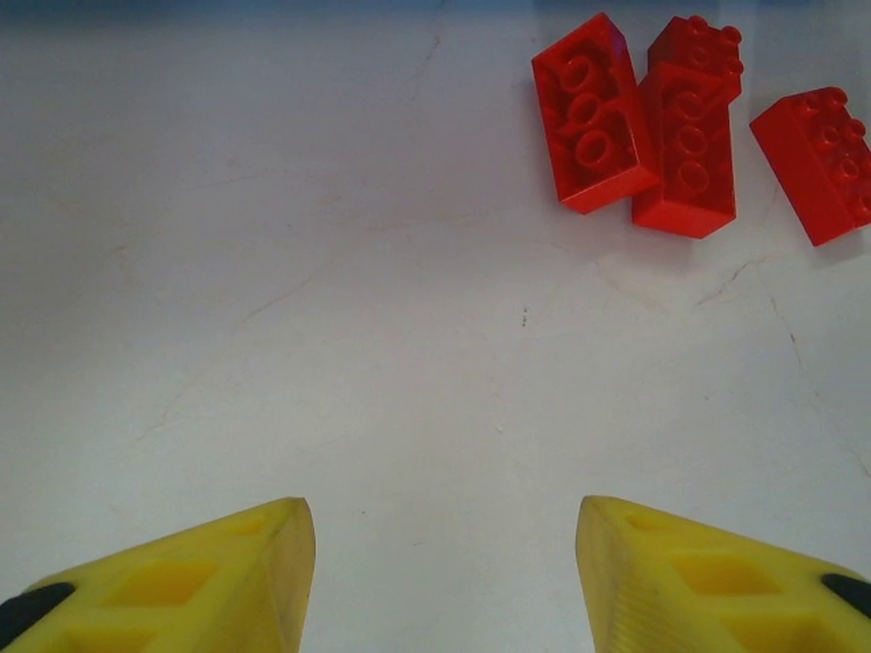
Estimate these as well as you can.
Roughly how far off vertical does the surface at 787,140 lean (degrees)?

1

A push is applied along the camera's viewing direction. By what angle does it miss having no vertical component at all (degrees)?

70

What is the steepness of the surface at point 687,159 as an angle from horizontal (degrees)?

2

